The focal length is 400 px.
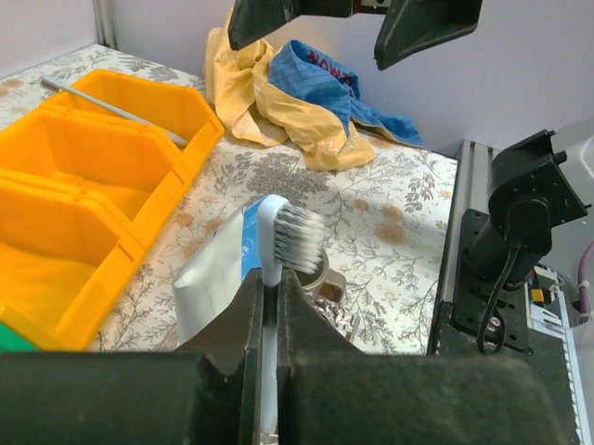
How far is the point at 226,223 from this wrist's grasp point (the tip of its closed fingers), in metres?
0.035

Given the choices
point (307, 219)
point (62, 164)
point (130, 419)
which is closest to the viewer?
point (130, 419)

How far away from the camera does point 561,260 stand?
491mm

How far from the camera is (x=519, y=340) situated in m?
0.382

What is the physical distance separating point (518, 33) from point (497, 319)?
0.430m

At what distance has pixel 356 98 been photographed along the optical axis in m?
0.703

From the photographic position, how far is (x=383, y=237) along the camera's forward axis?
0.473 metres

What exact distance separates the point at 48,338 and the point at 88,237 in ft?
0.349

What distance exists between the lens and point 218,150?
0.550 m

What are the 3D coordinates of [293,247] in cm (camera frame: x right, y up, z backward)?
(-0.1, -0.7, -10.7)

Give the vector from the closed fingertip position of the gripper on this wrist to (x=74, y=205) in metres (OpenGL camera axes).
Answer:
(-0.175, 0.035, -0.172)

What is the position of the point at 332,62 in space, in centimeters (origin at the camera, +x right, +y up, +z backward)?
(5.6, 25.3, -63.5)

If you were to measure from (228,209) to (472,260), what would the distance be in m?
0.277

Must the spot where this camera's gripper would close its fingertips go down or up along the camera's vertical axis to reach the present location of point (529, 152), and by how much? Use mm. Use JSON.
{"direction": "up", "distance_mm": 85}

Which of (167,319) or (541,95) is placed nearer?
(167,319)

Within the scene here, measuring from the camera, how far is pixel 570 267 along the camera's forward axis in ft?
1.590

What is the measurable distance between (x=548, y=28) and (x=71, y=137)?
0.639m

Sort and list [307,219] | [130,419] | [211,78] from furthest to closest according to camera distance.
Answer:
[211,78], [307,219], [130,419]

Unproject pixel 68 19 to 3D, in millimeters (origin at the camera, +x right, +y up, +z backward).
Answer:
(-424, 378, -718)

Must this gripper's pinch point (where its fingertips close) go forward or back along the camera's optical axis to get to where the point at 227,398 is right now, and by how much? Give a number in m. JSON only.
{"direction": "back", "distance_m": 0.103}

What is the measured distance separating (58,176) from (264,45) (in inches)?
15.06

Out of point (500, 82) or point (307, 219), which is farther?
point (500, 82)

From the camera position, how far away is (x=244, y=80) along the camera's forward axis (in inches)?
24.70

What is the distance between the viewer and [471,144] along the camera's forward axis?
0.684m

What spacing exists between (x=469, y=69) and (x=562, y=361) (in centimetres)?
44.7

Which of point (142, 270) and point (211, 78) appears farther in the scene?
point (211, 78)

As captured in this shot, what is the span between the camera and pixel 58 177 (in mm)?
451
